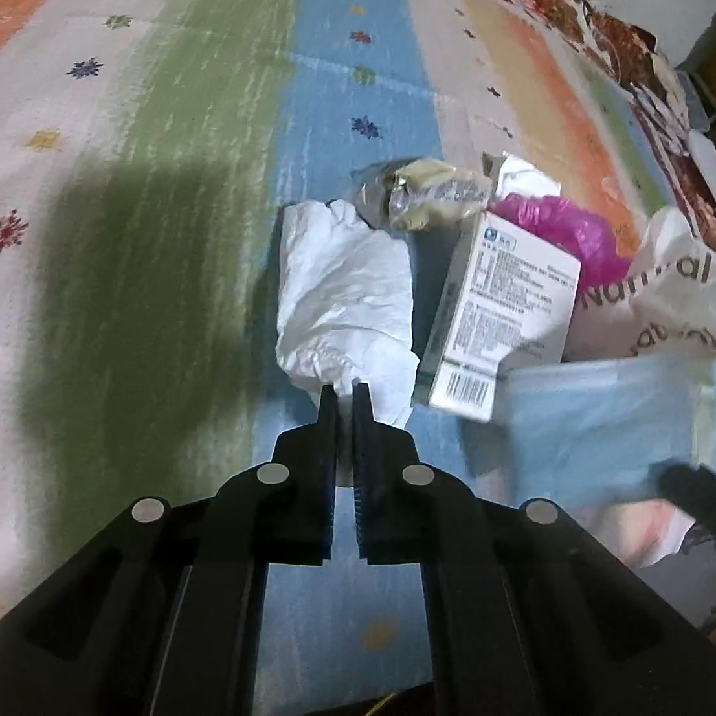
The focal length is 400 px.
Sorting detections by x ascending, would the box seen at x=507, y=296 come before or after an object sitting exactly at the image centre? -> After.
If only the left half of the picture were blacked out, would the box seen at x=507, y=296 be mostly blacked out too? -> No.
